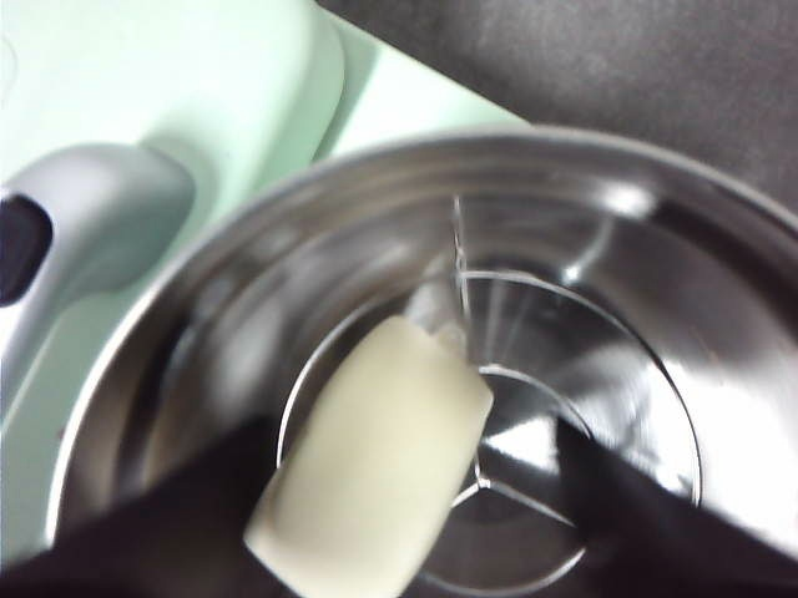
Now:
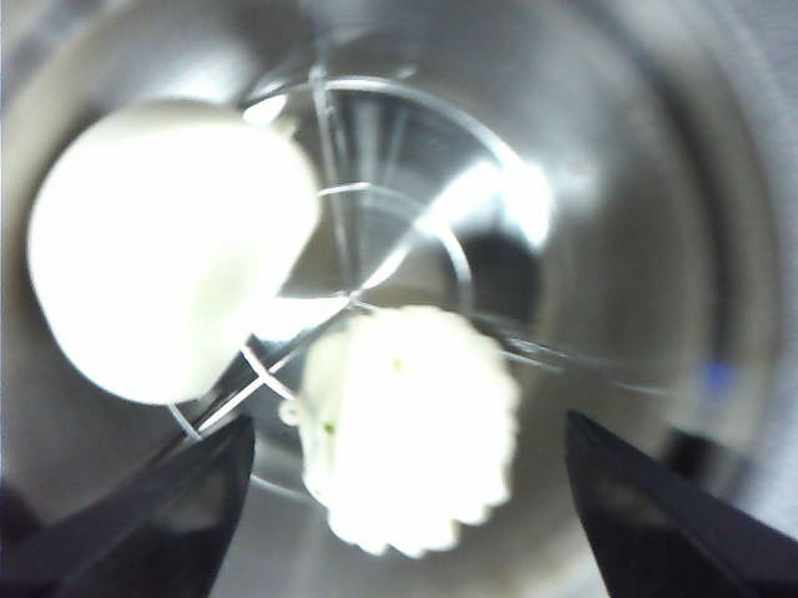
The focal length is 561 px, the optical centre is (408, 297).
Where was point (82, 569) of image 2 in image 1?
on the gripper
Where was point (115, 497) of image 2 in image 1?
on the gripper
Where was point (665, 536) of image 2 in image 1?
on the gripper
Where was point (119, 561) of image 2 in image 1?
on the gripper
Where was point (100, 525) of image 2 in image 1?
on the gripper
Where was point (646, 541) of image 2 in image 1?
on the gripper
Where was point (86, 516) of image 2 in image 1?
on the gripper
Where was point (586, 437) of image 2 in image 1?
on the gripper
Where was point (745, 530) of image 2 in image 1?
on the gripper
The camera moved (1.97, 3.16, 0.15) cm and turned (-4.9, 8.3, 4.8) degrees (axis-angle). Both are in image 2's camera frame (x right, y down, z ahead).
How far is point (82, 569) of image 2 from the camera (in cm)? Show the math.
In image 1: it moves with the camera, so can't triangulate
Estimated depth ≈ 6.9 cm
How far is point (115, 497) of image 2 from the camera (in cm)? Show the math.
In image 1: it moves with the camera, so can't triangulate
Estimated depth ≈ 8.7 cm
